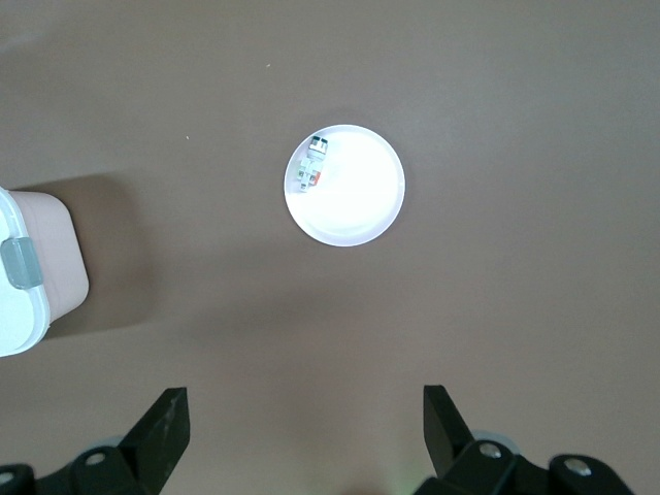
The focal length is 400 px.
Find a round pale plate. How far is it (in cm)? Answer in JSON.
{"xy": [354, 203], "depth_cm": 62.6}
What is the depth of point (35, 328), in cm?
52.3
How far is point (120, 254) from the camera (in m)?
0.657
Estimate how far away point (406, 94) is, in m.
0.598
